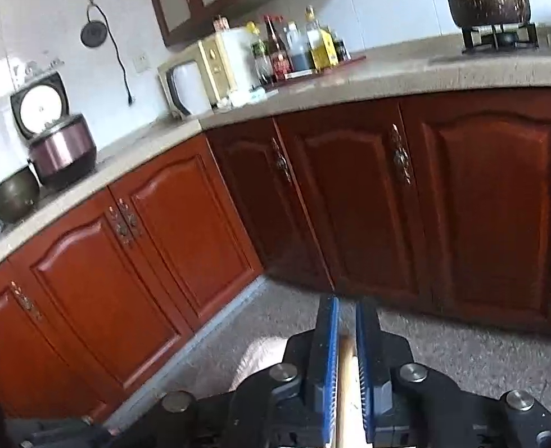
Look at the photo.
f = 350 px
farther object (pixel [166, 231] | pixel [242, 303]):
Pixel [242, 303]
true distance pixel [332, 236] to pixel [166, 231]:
59.6 centimetres
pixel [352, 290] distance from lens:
121.3 centimetres
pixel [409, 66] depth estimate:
69.8 centimetres
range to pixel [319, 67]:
116.0 centimetres
